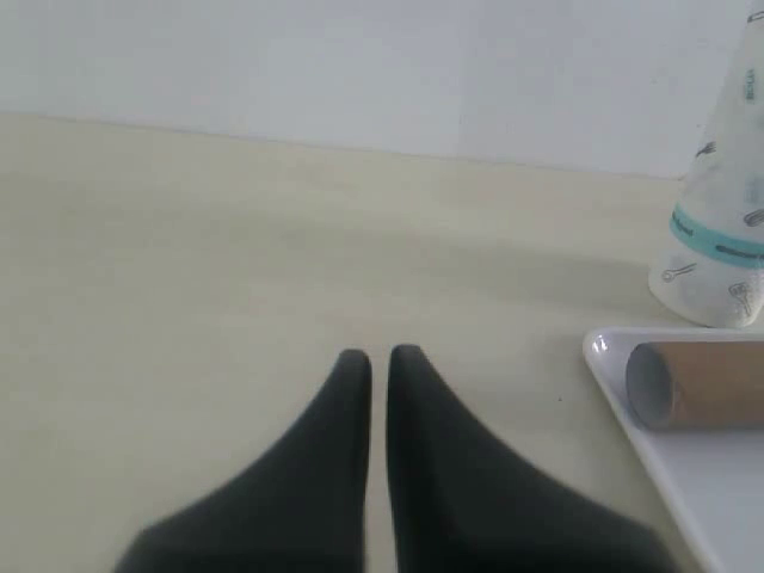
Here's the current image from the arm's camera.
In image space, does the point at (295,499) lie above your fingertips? No.
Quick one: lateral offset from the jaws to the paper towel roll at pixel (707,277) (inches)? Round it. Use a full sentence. Relative to the jaws, the side-to-side position of the paper towel roll at pixel (707,277) is 9 in to the right.
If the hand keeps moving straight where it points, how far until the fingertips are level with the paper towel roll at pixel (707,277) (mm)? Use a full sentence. The approach depth from the fingertips to the paper towel roll at pixel (707,277) is about 292 mm.
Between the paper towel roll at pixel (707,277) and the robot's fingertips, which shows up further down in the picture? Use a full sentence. In the picture, the robot's fingertips appear further down.
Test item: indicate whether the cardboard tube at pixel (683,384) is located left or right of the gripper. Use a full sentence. To line up with the cardboard tube at pixel (683,384), the gripper must shift right.
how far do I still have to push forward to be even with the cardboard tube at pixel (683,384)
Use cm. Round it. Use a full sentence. The forward offset of the cardboard tube at pixel (683,384) from the gripper's fingertips along the gripper's axis is 17 cm.
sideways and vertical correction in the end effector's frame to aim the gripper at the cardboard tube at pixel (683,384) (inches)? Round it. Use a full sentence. In gripper coordinates, pointing the fingers straight at the cardboard tube at pixel (683,384) calls for a shift of 6 in to the right and 4 in down.
